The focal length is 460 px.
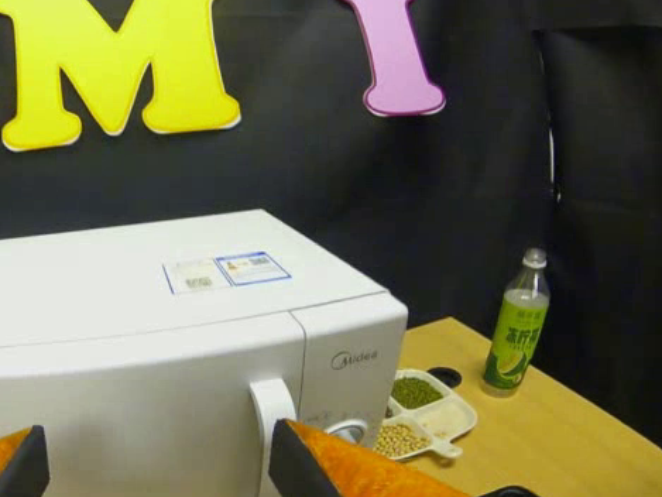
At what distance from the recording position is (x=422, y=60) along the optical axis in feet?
2.391

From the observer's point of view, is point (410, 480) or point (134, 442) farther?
point (134, 442)

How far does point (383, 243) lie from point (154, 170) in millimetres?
396

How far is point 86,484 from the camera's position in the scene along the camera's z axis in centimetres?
20.9

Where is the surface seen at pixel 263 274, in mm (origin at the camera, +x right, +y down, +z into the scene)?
(-45, 20, 298)

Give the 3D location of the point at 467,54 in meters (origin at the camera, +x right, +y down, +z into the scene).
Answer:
(0.286, -0.389, 0.749)

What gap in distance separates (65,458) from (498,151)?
2.700ft

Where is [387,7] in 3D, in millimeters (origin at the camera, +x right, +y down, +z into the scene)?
(135, -457, 682)

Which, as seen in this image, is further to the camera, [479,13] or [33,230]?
[479,13]

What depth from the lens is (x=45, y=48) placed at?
0.448m

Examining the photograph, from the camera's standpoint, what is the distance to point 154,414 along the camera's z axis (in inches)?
8.21

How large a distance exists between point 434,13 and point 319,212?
1.561 feet

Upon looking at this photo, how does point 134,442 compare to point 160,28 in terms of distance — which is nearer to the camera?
point 134,442

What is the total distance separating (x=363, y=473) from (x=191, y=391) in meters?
0.128

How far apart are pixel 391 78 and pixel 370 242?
0.310 m

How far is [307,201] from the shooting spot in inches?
27.28

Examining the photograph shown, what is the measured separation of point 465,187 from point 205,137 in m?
0.465

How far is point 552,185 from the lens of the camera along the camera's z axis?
2.742 feet

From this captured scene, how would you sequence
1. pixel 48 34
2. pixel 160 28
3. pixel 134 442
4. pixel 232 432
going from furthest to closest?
pixel 160 28, pixel 48 34, pixel 232 432, pixel 134 442

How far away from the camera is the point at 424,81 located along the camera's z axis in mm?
737

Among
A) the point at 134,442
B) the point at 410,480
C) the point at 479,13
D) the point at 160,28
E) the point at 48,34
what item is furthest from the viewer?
the point at 479,13

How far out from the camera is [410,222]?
77.6 centimetres

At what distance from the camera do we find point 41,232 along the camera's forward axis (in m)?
0.500
